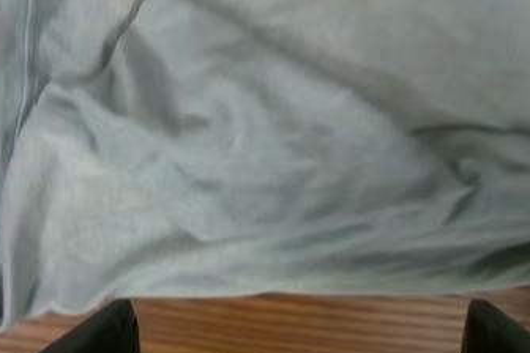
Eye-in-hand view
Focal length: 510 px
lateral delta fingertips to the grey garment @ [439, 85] Right by 6.6 cm.
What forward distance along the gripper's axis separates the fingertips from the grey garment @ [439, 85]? 16.6 cm.
